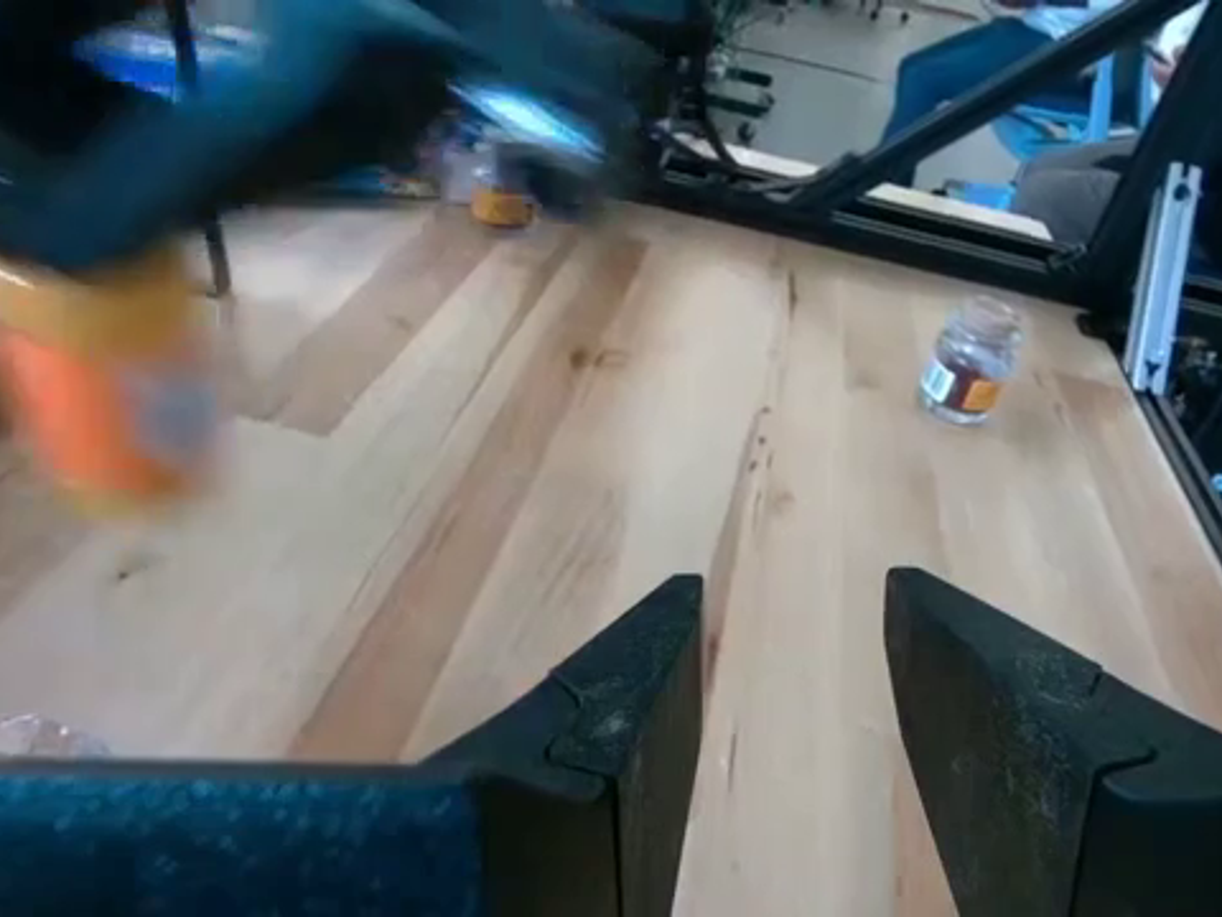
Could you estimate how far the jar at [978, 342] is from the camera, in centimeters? roughly 42.5 cm
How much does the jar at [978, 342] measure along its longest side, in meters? roughly 0.069 m
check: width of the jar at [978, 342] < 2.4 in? yes
